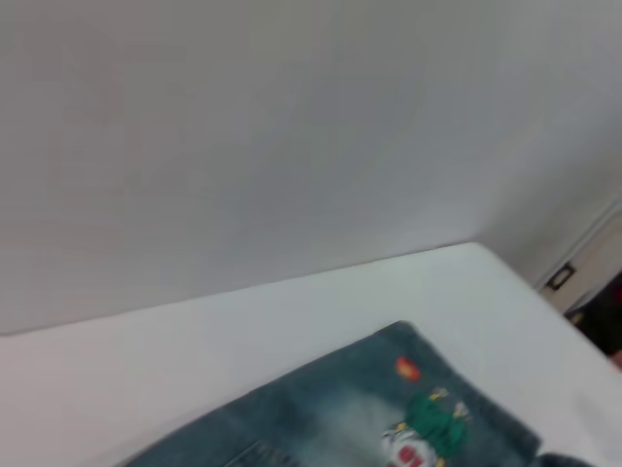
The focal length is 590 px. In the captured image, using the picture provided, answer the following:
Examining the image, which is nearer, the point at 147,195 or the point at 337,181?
the point at 147,195

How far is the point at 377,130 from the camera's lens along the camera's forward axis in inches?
19.80

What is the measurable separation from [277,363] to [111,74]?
296 millimetres

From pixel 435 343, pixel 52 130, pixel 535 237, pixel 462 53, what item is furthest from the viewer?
pixel 535 237

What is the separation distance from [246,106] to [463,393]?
0.382 m

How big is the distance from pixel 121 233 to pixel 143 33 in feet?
0.503

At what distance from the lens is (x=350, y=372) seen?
54.9 centimetres

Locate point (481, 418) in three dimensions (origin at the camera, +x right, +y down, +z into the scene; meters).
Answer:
(0.173, 0.178, 0.585)

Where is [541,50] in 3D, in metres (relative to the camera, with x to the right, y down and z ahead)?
(0.224, -0.176, 0.564)

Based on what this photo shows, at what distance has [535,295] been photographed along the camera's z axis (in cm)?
87.2

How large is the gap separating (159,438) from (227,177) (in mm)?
188

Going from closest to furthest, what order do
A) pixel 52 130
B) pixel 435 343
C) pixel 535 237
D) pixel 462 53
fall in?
pixel 52 130
pixel 462 53
pixel 435 343
pixel 535 237

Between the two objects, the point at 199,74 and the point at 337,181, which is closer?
the point at 199,74

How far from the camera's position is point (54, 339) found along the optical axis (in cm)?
43.4

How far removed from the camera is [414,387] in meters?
0.574

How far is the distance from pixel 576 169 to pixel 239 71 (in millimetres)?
730

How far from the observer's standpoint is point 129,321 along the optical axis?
0.478 meters

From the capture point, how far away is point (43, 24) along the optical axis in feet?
0.895

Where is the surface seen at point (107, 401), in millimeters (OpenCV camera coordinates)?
(-137, 114, 415)

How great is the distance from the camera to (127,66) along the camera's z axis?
0.313m

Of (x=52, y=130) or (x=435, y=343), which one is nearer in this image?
(x=52, y=130)

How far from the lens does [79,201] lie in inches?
14.44

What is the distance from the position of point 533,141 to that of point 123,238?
0.529m
